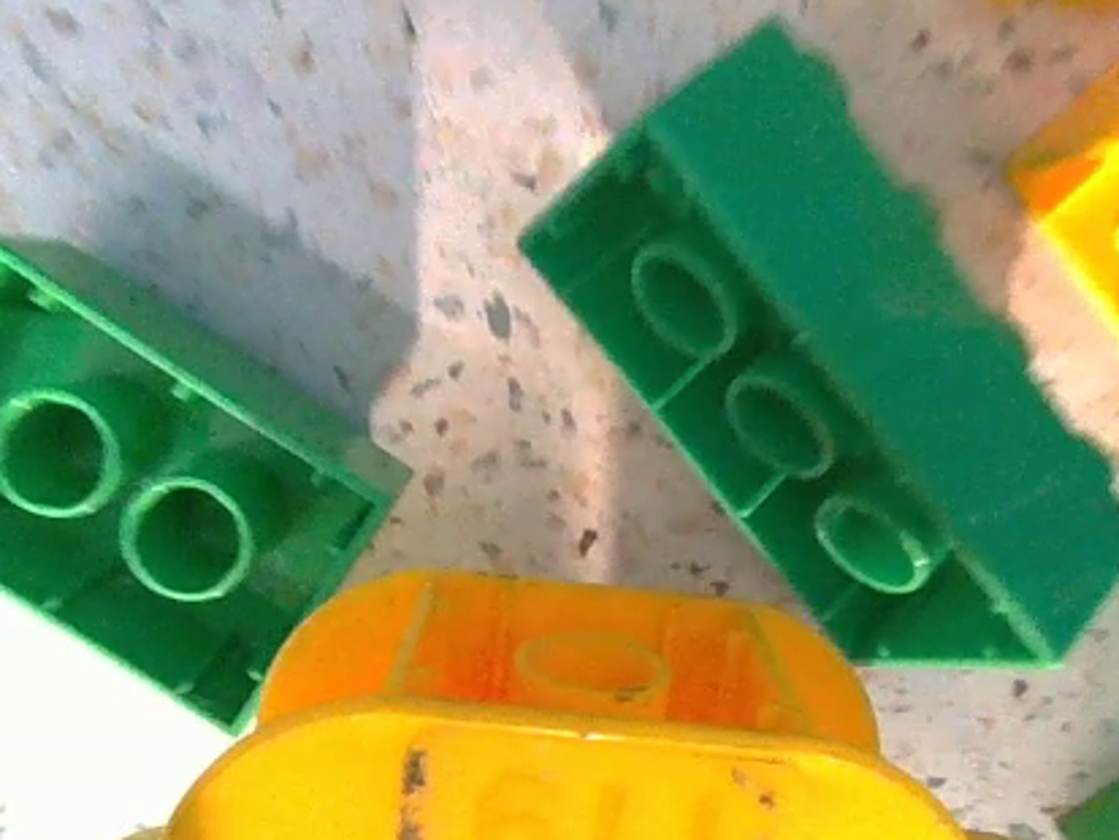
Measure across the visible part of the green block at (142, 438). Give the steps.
Real span ≈ 3.4 cm
Opposite edges: (38, 609), (207, 334)
Span in the image = √((207 - 38)² + (609 - 334)²) = 323 px
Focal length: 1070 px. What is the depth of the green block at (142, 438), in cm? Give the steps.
Depth = focal length · real span / span in the image = 1070 · 3.4 / 323 = 11.3 cm
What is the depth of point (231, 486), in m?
0.108
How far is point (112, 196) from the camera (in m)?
0.123
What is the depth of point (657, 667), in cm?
8.5
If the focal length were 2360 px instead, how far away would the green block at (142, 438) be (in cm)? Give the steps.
Depth = focal length · real span / span in the image = 2360 · 3.4 / 323 = 24.8 cm
